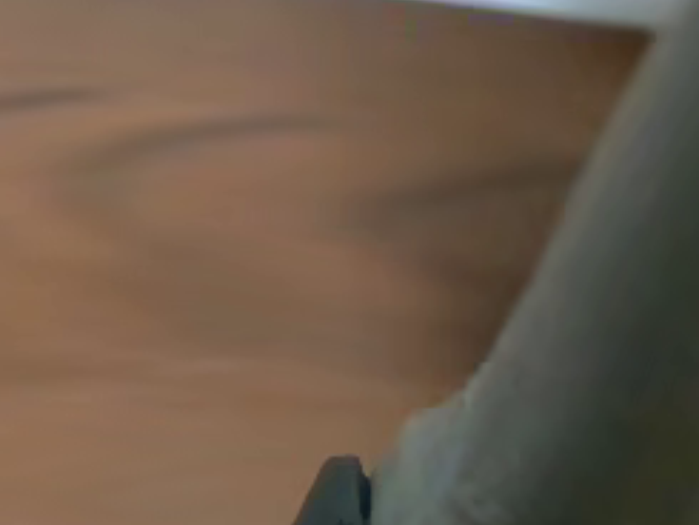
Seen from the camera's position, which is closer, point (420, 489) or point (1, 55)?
point (420, 489)

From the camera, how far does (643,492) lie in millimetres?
84

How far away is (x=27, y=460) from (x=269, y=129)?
0.147 m

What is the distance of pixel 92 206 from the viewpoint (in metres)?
0.348

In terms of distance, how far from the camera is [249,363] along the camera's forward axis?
1.079 ft

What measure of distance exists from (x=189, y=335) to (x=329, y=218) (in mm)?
67

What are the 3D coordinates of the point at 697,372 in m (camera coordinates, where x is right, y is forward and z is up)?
(0.032, 0.085, -0.010)

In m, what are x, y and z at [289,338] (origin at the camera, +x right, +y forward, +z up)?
(-0.021, 0.332, -0.026)

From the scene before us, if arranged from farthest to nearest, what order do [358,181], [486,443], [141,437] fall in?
[358,181]
[141,437]
[486,443]

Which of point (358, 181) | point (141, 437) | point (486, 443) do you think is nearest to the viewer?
point (486, 443)

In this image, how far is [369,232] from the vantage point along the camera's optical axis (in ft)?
1.138

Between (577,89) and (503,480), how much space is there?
31.1cm

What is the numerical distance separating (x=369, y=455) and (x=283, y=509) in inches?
1.31

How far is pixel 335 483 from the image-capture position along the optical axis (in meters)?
0.086

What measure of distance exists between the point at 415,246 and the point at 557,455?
0.868ft

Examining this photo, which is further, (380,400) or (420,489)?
(380,400)

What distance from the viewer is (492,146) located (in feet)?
1.181

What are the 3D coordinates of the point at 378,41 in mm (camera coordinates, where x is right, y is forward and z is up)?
(12, 375, 91)

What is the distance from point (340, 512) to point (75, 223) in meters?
0.286

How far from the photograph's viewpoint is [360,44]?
0.375 meters

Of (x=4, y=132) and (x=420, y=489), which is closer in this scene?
(x=420, y=489)

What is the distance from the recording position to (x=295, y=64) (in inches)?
14.61

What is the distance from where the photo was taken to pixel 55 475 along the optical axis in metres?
0.315
